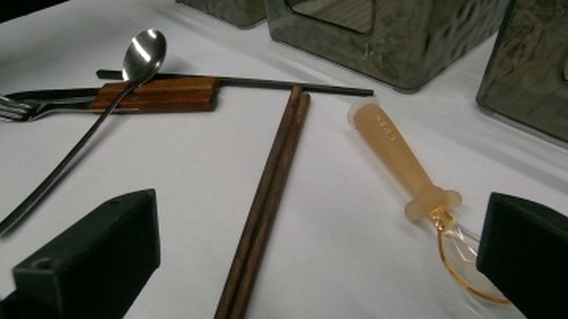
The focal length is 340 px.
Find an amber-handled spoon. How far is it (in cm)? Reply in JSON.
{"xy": [431, 203], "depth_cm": 15.4}
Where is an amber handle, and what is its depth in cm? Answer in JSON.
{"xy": [181, 93], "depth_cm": 24.6}
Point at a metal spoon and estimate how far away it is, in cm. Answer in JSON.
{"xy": [145, 54], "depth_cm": 26.4}
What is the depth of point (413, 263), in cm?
14.5
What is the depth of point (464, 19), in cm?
21.8
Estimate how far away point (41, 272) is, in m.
0.055
